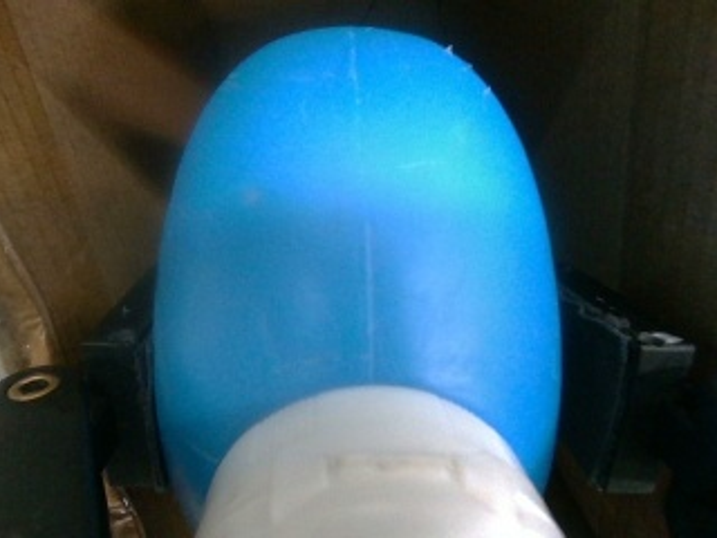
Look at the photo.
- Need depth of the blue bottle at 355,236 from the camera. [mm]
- 65 millimeters, roughly.
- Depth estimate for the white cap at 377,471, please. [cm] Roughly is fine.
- It's about 5 centimeters away.
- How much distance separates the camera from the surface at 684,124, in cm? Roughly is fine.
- Depth: 8 centimeters.
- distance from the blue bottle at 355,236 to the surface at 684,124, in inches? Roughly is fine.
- The distance is about 2 inches.
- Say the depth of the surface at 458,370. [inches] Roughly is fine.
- Roughly 3 inches.
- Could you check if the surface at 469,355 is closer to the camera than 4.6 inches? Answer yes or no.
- yes
